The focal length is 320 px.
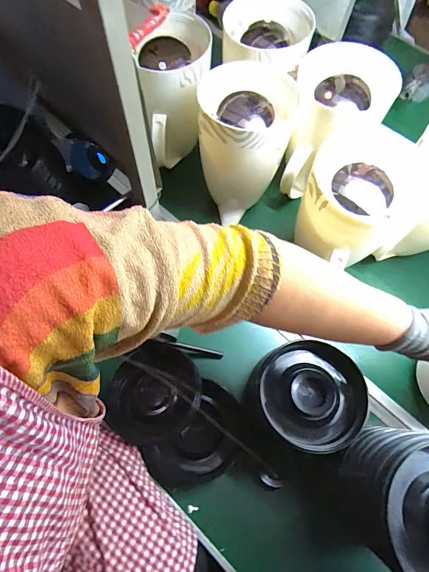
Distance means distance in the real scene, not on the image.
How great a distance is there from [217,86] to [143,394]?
555 millimetres

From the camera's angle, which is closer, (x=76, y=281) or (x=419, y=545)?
(x=76, y=281)

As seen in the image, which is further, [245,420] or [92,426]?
[245,420]

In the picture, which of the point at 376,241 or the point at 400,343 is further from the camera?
the point at 376,241

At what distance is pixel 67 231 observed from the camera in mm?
205

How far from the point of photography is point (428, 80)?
844mm

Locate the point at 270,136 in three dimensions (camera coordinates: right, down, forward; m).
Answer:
(0.085, -0.229, 0.518)

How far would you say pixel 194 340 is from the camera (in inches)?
21.74

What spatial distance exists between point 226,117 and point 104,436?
1.819 feet

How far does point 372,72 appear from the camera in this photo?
22.79 inches

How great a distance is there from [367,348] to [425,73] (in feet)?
2.335

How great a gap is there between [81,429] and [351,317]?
30.0 cm

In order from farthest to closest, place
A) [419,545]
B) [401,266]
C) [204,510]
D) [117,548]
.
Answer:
[401,266]
[204,510]
[117,548]
[419,545]

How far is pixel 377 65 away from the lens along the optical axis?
0.576 meters

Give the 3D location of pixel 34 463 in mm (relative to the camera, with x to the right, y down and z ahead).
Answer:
(-145, 143, 241)

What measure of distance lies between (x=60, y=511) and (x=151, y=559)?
0.614 ft

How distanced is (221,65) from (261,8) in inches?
7.22

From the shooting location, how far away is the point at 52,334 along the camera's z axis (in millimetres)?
201

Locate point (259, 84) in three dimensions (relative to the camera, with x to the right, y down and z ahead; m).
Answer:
(0.079, -0.359, 0.609)

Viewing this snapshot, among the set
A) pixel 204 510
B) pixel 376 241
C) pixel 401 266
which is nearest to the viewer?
pixel 204 510

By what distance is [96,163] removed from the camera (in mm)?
735

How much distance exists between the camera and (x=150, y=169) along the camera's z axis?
1.946 ft

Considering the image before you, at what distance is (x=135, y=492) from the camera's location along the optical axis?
0.422 meters
